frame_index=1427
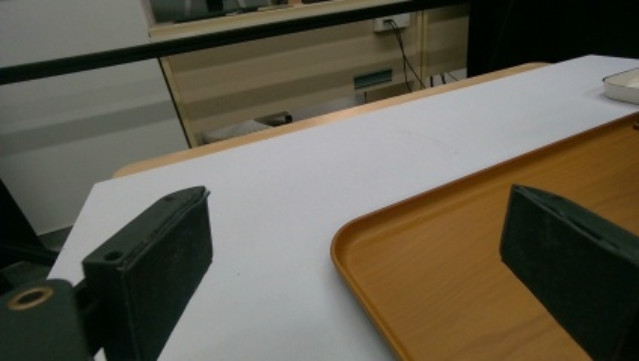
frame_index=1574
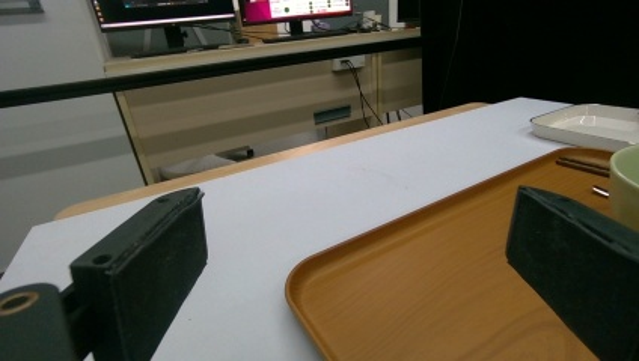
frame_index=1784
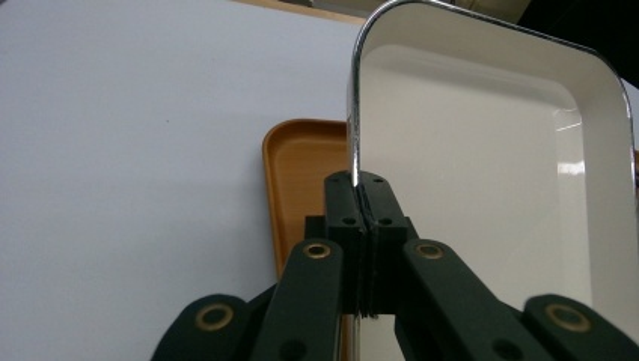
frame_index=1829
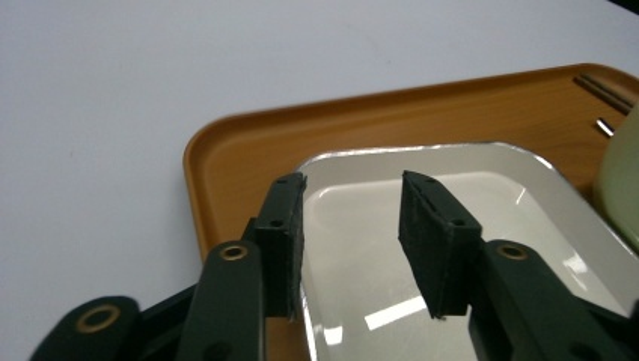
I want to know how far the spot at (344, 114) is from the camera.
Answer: about 21.7 cm
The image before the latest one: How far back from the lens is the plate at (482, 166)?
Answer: about 17.3 cm
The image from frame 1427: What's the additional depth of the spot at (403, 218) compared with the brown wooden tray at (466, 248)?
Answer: about 3.2 cm
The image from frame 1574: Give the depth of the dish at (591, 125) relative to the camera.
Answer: about 46.4 cm
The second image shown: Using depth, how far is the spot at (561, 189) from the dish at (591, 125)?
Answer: about 24.2 cm
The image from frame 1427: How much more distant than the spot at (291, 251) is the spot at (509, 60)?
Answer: about 110.7 cm
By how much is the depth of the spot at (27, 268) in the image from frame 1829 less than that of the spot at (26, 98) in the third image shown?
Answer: 5.8 cm
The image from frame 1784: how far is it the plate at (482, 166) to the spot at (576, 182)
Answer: about 6.0 cm
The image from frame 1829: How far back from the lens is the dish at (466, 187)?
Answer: about 19.0 cm
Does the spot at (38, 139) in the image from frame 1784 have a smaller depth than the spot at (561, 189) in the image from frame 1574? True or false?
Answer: true
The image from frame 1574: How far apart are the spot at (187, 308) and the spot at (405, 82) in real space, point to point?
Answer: about 170.2 cm
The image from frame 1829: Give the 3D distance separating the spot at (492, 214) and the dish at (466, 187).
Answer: about 2.1 cm
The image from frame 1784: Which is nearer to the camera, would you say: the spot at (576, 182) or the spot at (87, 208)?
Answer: the spot at (87, 208)
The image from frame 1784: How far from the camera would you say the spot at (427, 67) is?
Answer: about 17.8 cm
